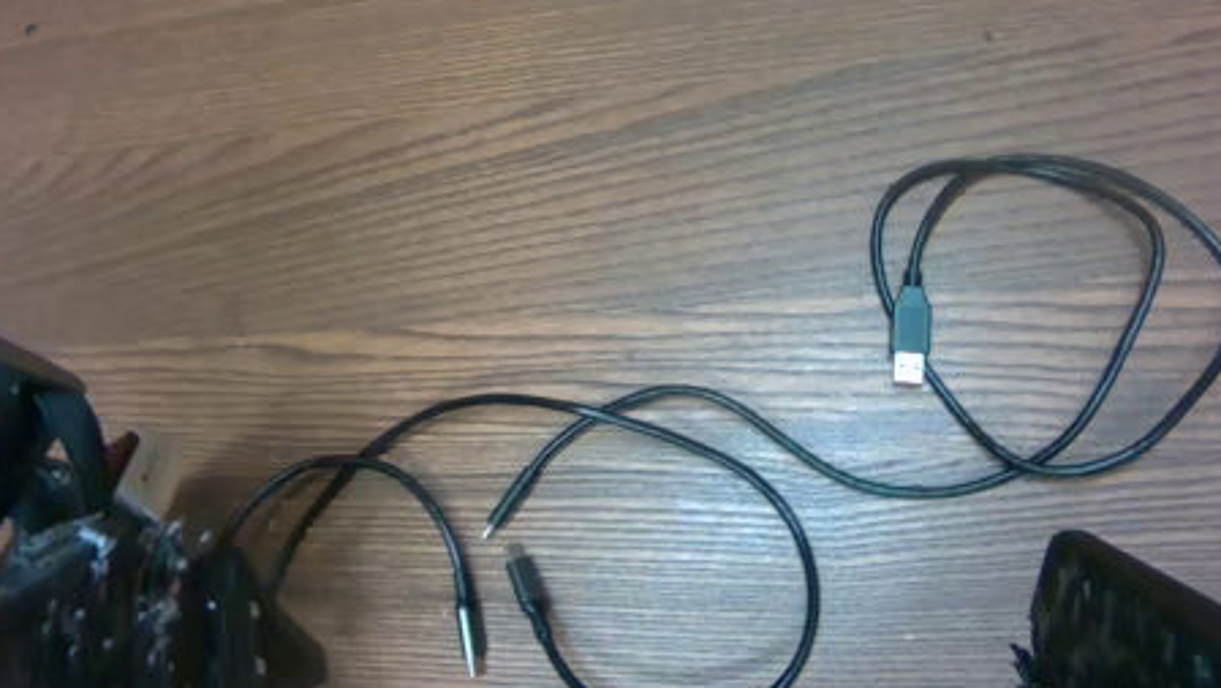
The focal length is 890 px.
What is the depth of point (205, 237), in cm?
48.7
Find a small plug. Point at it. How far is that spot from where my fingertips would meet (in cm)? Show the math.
Where the fingertips would meet: at (607, 573), depth ≈ 9.5 cm
Small plug: at (909, 322), depth ≈ 37.6 cm
Ahead = object depth - fingertip depth = 37.6 - 9.5 = 28.1 cm
Right of the fingertips ≈ 12.8 cm
Down from the fingertips ≈ -0.4 cm
Straight-line distance = √(ahead² + right² + down²) = √(28.1² + 12.8² + (-0.4)²) = 30.9 cm
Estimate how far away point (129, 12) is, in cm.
56.2
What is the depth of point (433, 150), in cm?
47.4
